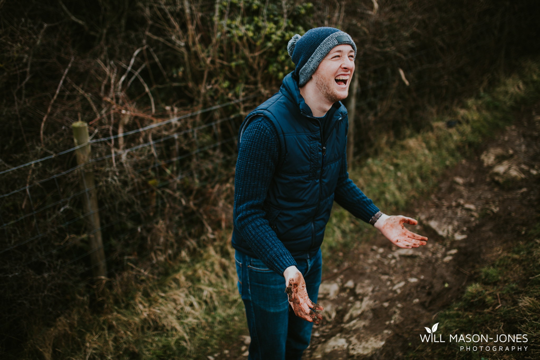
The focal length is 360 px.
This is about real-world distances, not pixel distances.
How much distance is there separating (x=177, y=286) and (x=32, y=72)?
261 centimetres

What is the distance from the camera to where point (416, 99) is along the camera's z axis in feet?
17.1

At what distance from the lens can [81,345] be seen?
8.86 ft

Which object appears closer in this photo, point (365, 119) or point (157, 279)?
point (157, 279)

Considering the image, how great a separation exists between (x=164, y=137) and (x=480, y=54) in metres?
5.04

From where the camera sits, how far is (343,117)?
1895 millimetres

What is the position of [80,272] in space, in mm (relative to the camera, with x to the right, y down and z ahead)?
(-1608, 781, 3014)

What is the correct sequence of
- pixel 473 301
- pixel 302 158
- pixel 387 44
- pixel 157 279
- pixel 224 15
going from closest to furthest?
pixel 302 158, pixel 473 301, pixel 157 279, pixel 224 15, pixel 387 44

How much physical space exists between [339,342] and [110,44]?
13.1 ft

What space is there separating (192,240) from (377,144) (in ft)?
9.42

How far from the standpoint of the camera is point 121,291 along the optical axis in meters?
3.13

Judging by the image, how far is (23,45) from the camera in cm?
345

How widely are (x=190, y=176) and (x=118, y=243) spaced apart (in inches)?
36.6

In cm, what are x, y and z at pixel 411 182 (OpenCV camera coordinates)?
(178, 3, 445)

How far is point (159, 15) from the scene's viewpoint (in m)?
3.89

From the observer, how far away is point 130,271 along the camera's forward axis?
10.6 ft

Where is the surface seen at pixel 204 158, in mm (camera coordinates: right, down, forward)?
(-698, -234, 3799)

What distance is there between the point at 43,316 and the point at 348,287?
2.60 metres

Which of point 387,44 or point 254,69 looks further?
point 387,44

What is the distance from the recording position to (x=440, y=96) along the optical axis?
17.7 feet

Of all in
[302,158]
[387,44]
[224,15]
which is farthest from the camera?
[387,44]

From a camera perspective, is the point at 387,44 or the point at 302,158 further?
the point at 387,44

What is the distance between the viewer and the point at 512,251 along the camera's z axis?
117 inches
